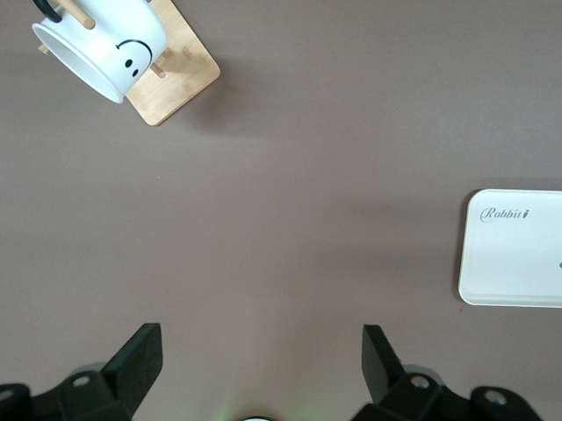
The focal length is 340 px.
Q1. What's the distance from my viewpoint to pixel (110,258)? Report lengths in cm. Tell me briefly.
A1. Somewhere near 64.9 cm.

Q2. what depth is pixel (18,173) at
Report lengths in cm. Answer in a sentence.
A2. Pixel (18,173) sits about 62.6 cm away.

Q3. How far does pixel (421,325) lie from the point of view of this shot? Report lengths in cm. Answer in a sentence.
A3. It's 66.0 cm away.

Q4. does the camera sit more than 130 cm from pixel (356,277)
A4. no

